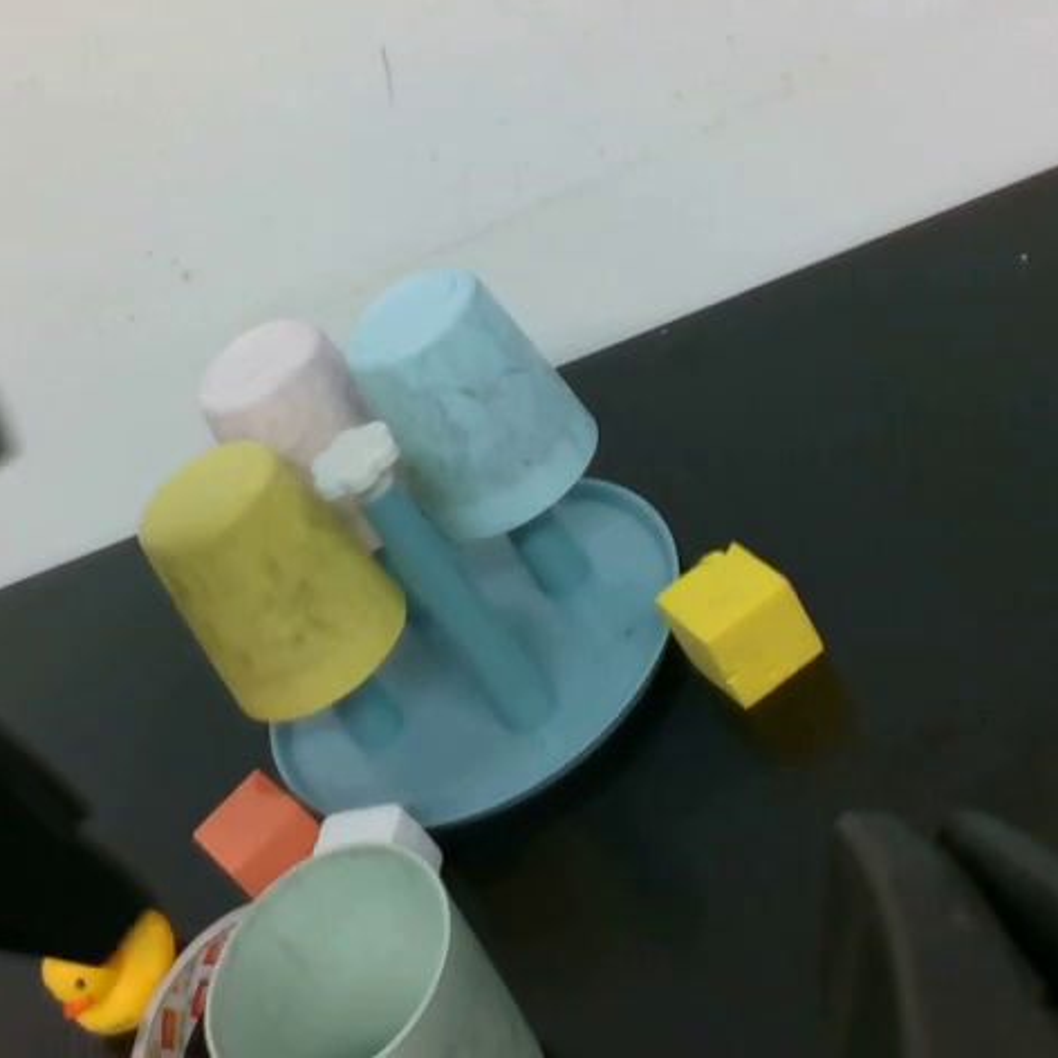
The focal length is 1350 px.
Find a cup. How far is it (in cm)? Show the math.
Location: (292, 610)
Edges: (195, 461), (350, 692)
Size in pixels = √((350 - 195)² + (692 - 461)²) = 278 px
True size ≈ 8.3 cm
Distance from the camera = focal length · true size / size in pixels = 1350 · 8.3 / 278 = 40.3 cm
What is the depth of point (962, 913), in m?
0.094
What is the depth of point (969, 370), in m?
0.447
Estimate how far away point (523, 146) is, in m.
0.508
